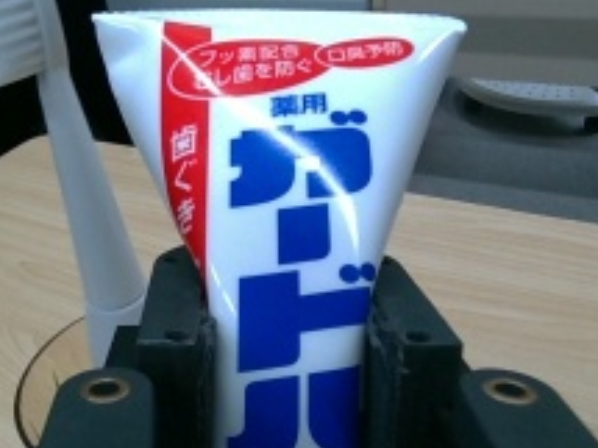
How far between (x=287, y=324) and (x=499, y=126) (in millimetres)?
1965

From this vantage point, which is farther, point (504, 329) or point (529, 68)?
point (529, 68)

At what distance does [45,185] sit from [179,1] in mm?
1172

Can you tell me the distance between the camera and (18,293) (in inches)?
15.22

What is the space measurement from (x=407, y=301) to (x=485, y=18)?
1.365 meters

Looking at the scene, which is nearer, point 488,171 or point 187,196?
point 187,196

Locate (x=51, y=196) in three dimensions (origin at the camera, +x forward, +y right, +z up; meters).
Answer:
(0.499, -0.212, 0.024)

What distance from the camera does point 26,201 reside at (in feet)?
1.615

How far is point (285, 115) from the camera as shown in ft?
0.275

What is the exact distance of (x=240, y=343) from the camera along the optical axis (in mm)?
81

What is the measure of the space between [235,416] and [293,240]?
0.083ft

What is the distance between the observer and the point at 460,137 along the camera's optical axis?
1.877 m

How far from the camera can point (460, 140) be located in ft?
6.123

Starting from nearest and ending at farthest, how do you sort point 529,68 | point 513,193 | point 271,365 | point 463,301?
point 271,365
point 463,301
point 529,68
point 513,193

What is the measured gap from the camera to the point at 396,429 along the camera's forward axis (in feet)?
0.251

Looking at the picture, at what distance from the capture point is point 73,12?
4.457 ft

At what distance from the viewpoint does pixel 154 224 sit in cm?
45.2

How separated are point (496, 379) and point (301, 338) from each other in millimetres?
25

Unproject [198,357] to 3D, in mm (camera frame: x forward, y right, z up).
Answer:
(73, -12, -16)

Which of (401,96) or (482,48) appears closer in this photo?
(401,96)

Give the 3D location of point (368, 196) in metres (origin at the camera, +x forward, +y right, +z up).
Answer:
(0.086, 0.009, 0.004)

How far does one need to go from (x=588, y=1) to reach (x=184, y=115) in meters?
1.344

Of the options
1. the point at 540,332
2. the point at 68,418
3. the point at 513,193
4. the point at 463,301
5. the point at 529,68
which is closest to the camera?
the point at 68,418
